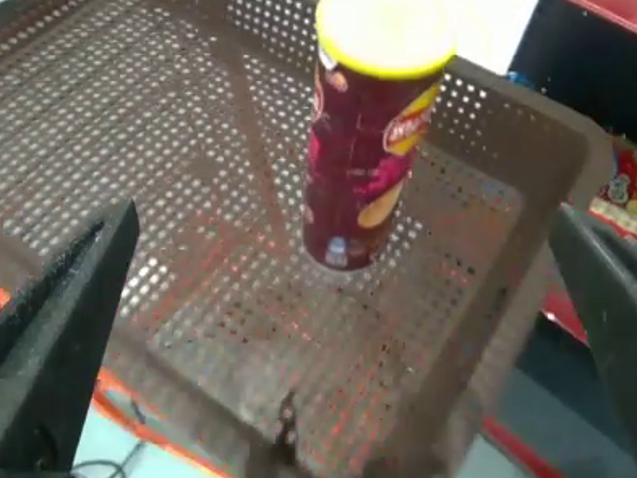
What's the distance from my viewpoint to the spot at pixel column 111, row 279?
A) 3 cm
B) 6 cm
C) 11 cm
C) 11 cm
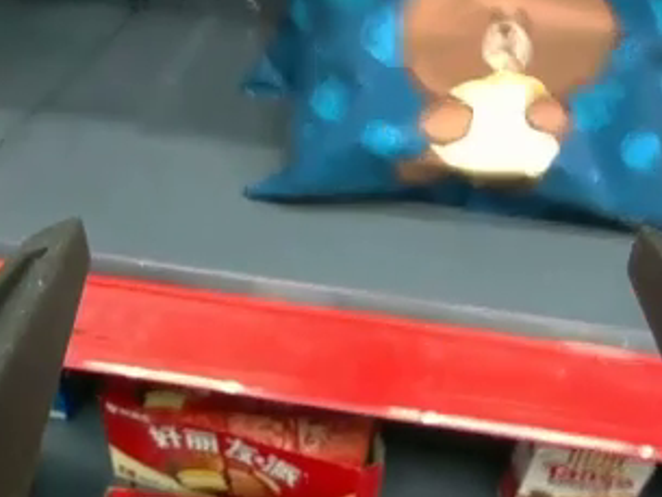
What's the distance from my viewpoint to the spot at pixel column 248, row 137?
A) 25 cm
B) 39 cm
B) 39 cm
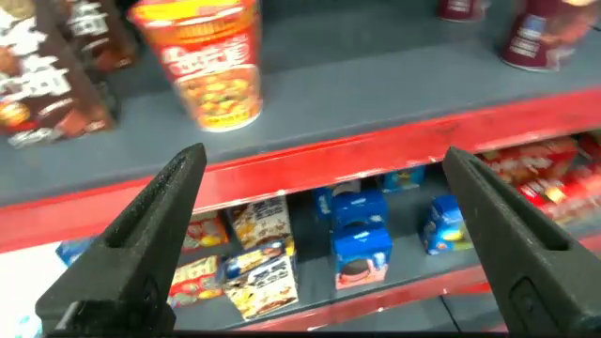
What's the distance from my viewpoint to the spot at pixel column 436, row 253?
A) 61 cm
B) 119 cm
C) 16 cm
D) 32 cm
A) 61 cm
